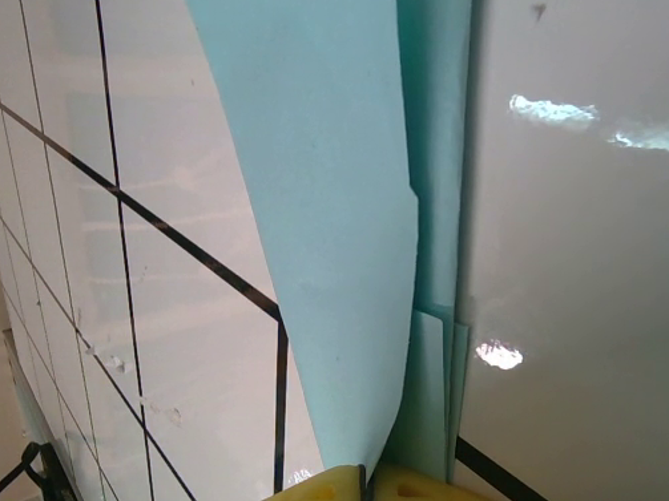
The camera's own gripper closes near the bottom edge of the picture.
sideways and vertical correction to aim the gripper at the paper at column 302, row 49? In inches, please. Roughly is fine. Left: 0 inches and up: 3 inches
